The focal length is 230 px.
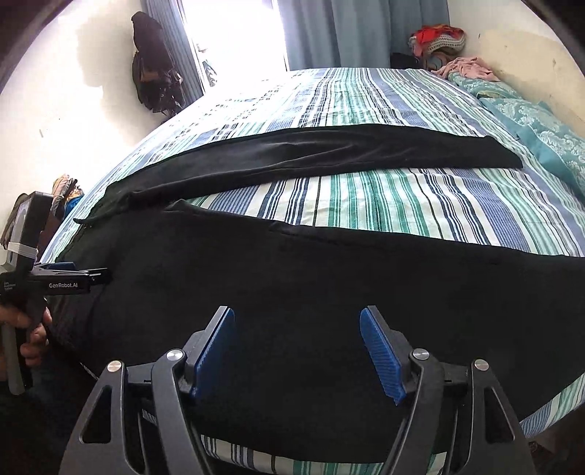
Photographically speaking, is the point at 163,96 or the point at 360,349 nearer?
the point at 360,349

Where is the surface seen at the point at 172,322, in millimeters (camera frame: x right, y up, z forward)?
(-97, -56, 152)

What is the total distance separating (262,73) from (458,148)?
3.04 metres

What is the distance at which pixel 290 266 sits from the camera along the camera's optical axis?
169 mm

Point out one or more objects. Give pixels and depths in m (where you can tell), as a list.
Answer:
- striped bed (402,197): 0.222 m
- bright window (238,37)
- dark bag (153,69)
- wide bed (384,204): 0.218 m
- teal patterned pillow (540,124)

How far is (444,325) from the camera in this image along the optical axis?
12.0 cm

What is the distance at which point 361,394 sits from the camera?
0.352ft

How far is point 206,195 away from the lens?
27.8cm

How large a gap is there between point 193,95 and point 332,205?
111.75 inches

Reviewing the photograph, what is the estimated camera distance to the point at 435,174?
25.2 centimetres

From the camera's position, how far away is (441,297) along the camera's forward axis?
132mm

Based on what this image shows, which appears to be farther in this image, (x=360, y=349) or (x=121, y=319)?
(x=121, y=319)

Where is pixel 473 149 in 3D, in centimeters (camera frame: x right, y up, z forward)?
(34.7, 20.0, 30.2)

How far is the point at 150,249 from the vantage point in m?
0.20

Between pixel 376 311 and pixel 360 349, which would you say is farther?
pixel 360 349

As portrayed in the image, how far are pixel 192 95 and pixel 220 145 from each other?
254.4 centimetres

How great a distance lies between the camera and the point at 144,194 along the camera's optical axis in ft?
0.89

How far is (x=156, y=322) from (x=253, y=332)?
0.290 ft
